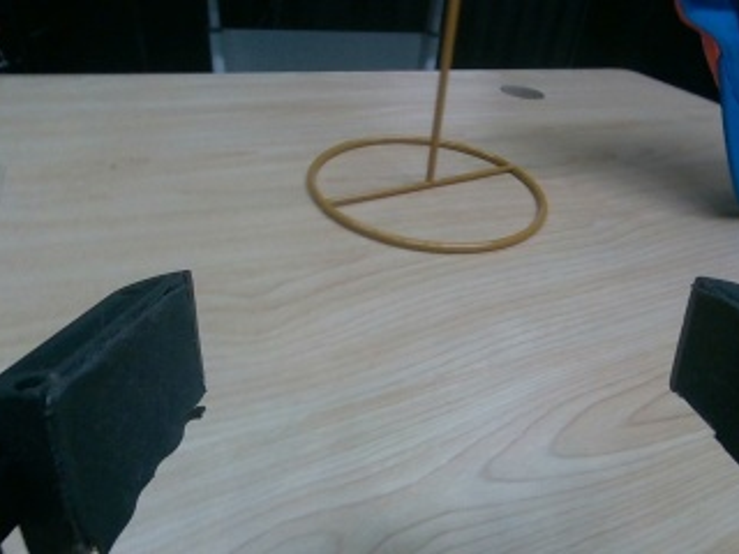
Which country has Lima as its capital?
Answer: Peru
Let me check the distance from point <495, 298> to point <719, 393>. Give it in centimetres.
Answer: 16.8 centimetres
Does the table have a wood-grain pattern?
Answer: Yes, the tabletop has a visible wood-grain pattern.
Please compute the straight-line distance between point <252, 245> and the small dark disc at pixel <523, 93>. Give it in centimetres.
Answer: 41.2 centimetres
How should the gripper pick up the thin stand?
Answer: Close the fingers gently around its upright rod and lift straight up, keeping it vertical so it doesn't tip.
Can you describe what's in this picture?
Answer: Two dark gripper fingers reach over a light wood-grain table where a thin yellowish-brown stand with a ring-shaped base is standing, with part of a blue and orange object at the right edge.
